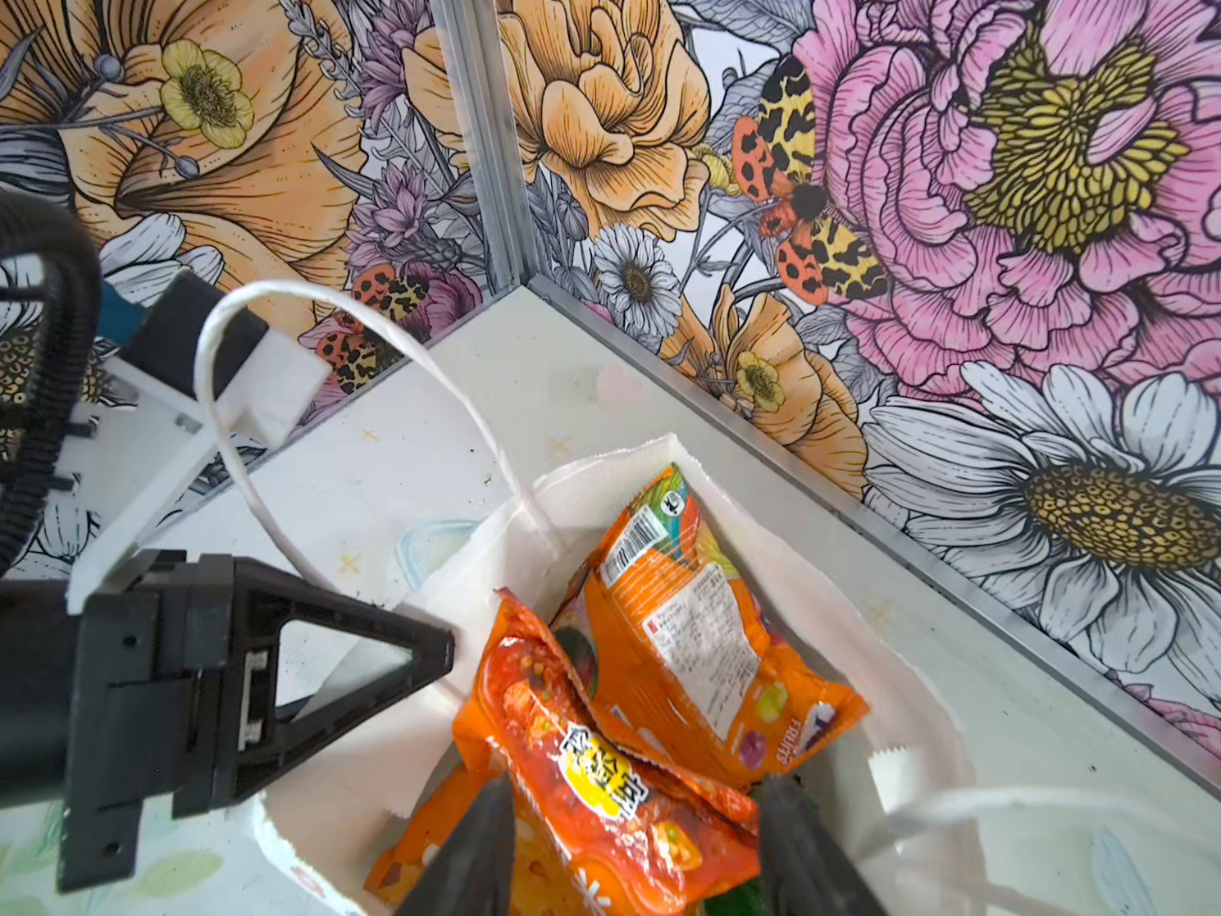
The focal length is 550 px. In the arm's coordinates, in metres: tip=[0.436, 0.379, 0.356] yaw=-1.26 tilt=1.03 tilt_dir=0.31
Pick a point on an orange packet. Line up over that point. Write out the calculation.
Orange packet: pixel (653, 850)
Going straight down, the gripper lands at: (631, 834)
Gap right in the picture ≈ 0.007 m
Gap up in the picture ≈ -0.004 m
Picture right, in the arm's axes = (cos(yaw), sin(yaw)) = (cos(-1.26), sin(-1.26)) = (0.306, -0.952)
Picture up, in the arm's axes = (-sin(yaw), cos(yaw)) = (0.952, 0.306)
Move = gap right · picture right + gap up · picture up = 0.007 · (0.306, -0.952) + (-0.004) · (0.952, 0.306) = (-0.002, -0.008) m
Target = tip + move = (0.436, 0.379) + (-0.002, -0.008) = (0.434, 0.371) m
Length of the move = √((-0.002)² + (-0.008)²) = 0.008 m
Lined up before moving (within 0.02 m)? 0.008 < 0.02, so yes
